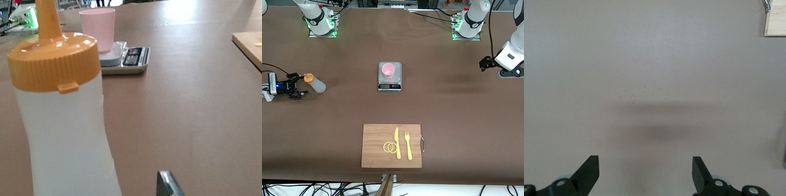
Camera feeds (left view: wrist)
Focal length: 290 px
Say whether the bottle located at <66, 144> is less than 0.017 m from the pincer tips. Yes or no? no
